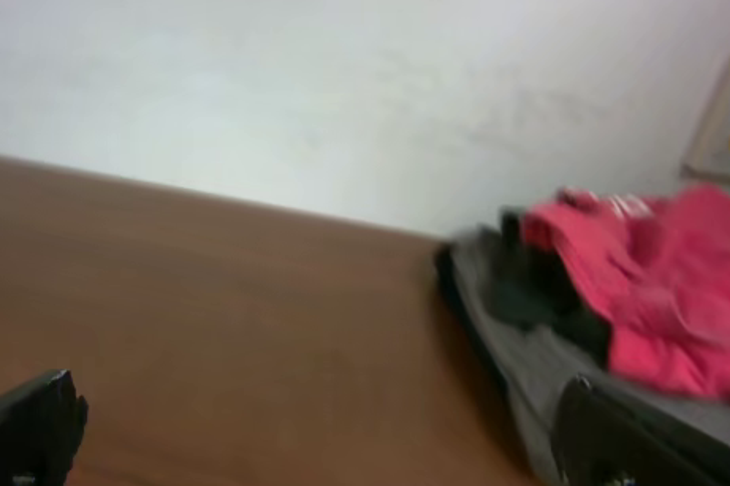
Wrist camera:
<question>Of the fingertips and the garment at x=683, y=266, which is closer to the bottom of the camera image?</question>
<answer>the fingertips</answer>
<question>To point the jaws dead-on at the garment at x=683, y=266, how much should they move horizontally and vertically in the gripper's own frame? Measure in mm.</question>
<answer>right 272, down 127</answer>
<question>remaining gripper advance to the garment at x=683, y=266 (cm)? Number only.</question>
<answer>26.0</answer>
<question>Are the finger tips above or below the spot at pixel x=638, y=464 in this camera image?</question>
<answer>above</answer>
